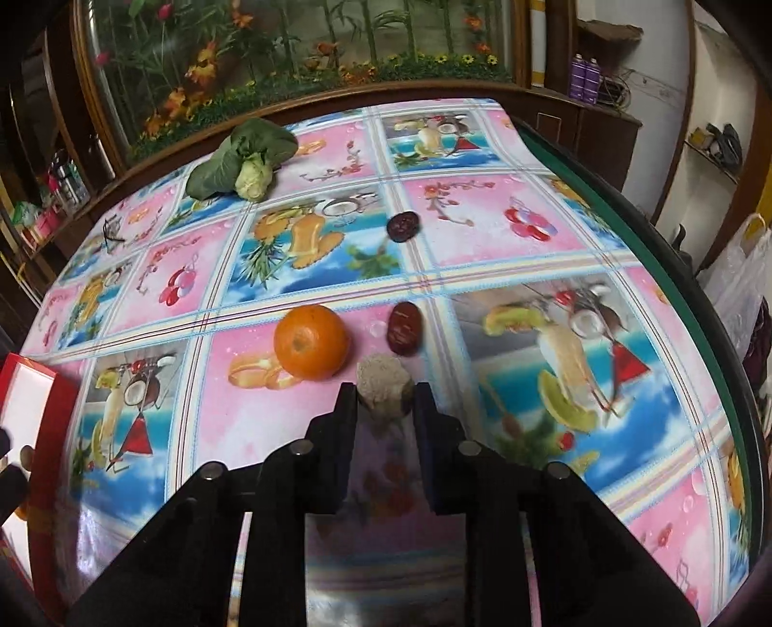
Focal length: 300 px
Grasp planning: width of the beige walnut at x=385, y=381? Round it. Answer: It's about 2 cm across.
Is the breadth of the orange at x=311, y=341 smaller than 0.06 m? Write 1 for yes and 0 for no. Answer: 1
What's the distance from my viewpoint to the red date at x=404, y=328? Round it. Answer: It's about 13 cm away.
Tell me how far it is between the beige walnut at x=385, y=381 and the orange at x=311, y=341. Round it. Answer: I'd say 3 cm.
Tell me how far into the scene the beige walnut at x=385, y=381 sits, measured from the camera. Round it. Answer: 11 cm from the camera.
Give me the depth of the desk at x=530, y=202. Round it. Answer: The depth is 22 cm.
